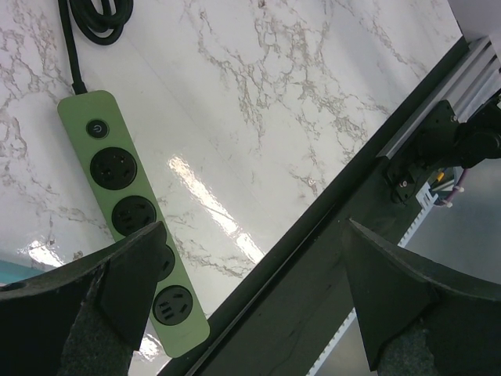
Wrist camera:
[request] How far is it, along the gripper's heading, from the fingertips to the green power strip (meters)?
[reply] 0.128 meters.
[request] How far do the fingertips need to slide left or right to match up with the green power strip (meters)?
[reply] Left 0.135 meters.
